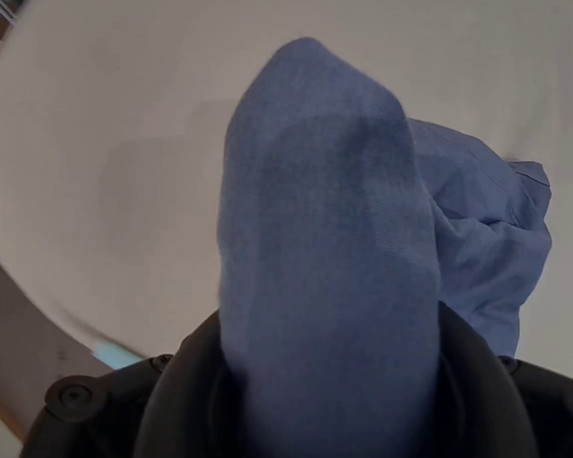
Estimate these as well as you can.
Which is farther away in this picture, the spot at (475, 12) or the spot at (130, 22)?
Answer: The spot at (130, 22).
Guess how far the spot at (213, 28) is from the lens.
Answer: Roughly 20.2 centimeters.
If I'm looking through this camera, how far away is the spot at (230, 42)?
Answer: Roughly 20.2 centimeters.
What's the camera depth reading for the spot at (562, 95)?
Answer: Roughly 17.0 centimeters.
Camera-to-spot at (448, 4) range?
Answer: Roughly 17.8 centimeters.
